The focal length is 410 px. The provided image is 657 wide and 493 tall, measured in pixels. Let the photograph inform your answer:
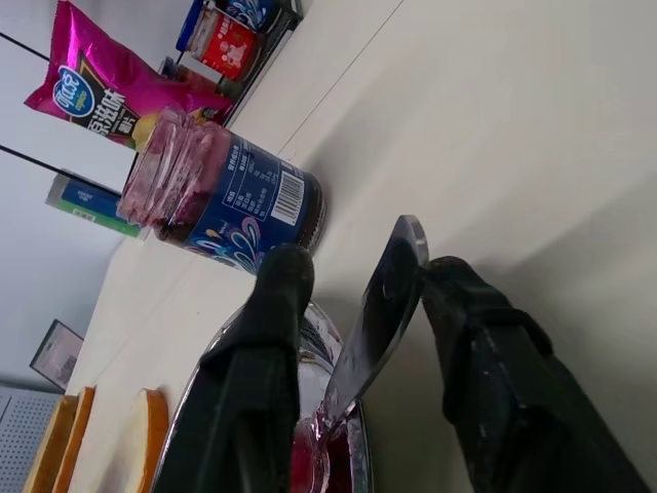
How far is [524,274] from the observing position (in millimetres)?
111

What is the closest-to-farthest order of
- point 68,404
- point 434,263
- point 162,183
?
point 434,263 → point 162,183 → point 68,404

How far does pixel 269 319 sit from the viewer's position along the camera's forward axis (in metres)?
0.072

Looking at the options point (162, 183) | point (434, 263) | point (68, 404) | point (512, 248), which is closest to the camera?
point (434, 263)

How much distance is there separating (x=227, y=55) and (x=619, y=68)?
413 mm

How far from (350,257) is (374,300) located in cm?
7.8

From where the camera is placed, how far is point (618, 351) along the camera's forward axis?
87mm

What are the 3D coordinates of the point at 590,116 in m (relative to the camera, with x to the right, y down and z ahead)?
(0.076, -0.037, 0.114)

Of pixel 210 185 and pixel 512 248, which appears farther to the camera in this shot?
pixel 210 185

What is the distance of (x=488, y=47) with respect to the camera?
0.159 metres

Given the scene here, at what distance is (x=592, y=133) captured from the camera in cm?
11.1

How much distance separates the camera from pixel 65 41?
0.412m

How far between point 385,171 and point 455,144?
0.037 meters

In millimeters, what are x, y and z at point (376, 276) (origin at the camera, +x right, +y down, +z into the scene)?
(13, 8, 103)

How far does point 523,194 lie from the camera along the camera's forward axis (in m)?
0.121

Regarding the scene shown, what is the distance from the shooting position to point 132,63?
1.450 feet

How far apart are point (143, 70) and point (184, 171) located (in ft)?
1.153

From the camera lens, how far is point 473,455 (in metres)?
0.069

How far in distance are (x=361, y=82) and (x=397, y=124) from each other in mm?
61

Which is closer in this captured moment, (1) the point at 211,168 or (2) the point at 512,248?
(2) the point at 512,248

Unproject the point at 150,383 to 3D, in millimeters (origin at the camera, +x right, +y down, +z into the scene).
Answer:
(-147, 116, 341)

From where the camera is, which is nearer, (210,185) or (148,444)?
(210,185)

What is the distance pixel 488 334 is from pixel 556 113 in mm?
90
